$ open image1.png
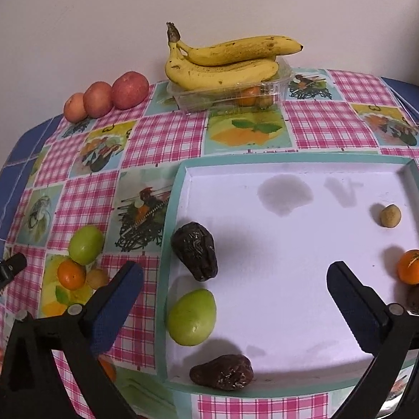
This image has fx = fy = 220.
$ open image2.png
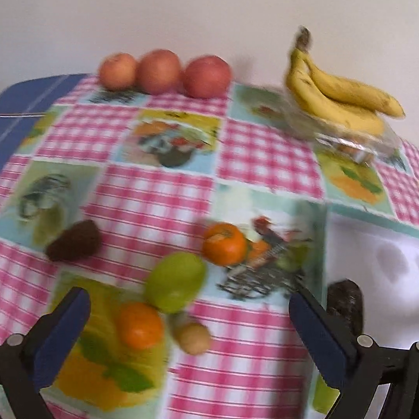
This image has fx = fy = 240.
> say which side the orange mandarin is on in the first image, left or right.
Right
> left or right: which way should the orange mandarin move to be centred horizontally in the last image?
Right
